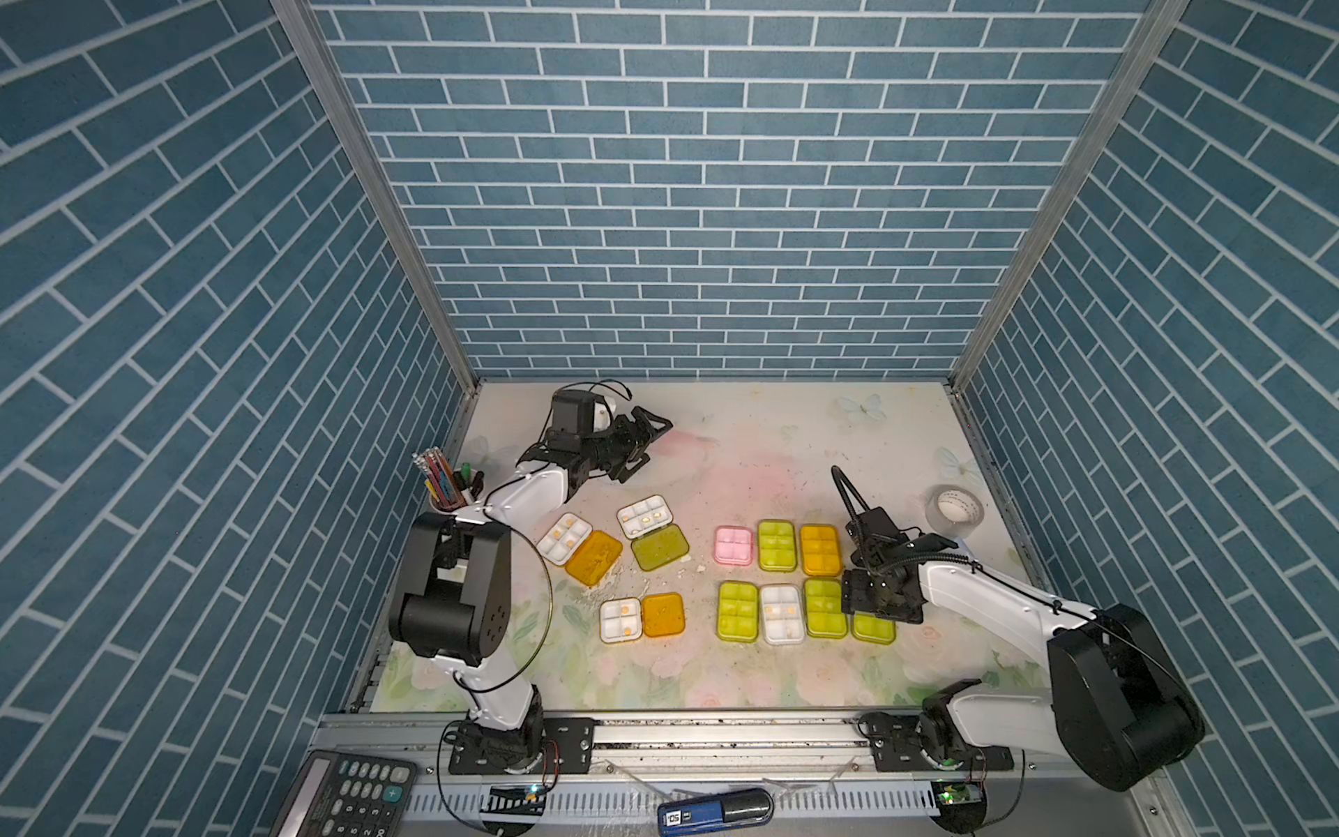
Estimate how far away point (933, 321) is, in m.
1.144
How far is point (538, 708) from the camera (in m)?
0.683
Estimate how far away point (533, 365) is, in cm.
124.9
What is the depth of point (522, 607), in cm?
89.1
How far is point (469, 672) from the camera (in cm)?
52.3
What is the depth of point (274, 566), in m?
0.687
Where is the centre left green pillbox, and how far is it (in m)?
(656, 540), 0.972 m
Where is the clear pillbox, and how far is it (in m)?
(781, 605), 0.880 m
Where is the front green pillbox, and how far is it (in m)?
(738, 600), 0.882 m
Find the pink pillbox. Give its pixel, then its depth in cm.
(731, 546), 94.9 cm
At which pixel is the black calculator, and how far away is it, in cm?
(329, 780), 70.2 cm
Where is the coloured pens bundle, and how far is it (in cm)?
(450, 488), 89.6 cm
